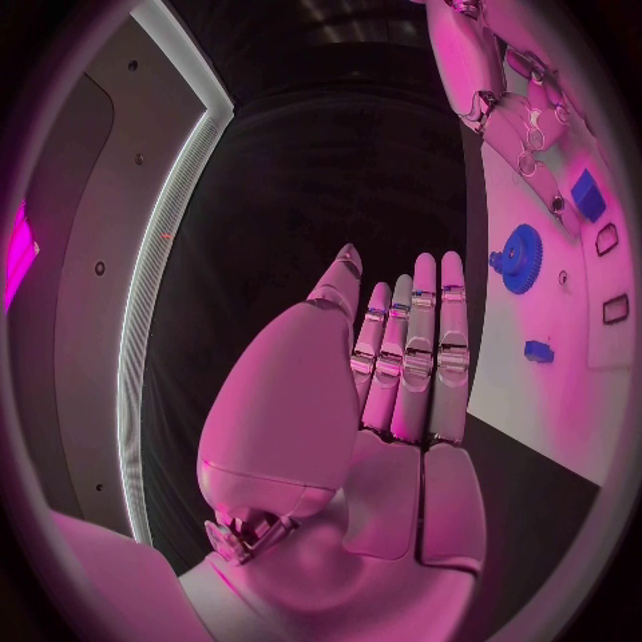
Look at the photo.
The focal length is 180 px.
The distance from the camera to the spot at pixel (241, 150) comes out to 90.4 cm.
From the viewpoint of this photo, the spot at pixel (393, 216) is 54.4 cm away.
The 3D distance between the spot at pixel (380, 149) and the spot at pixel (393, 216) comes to 29.1 cm.
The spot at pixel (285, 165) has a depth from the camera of 73.9 cm.
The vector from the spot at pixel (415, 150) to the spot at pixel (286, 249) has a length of 61.4 cm.
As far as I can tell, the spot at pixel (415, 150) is 55.6 cm from the camera.
